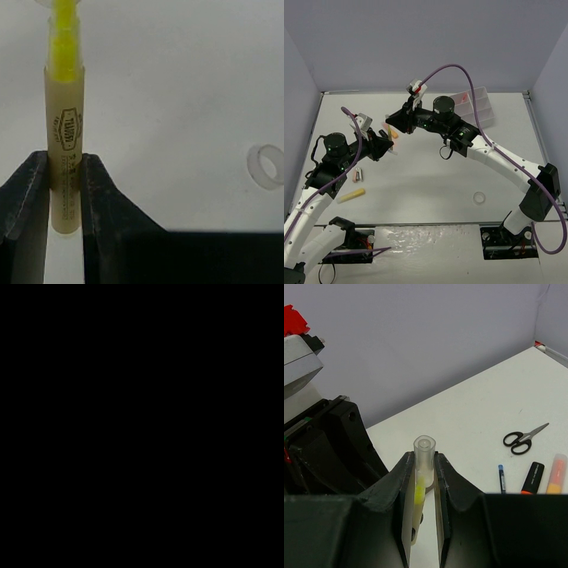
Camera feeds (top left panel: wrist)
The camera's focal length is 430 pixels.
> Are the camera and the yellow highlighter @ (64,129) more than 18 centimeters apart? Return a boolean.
False
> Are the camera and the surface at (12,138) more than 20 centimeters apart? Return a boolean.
True
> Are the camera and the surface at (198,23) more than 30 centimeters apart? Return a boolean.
True
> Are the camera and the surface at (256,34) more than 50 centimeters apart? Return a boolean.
True
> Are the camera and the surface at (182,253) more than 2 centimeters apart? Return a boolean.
True
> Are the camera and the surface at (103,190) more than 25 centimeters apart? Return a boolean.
False
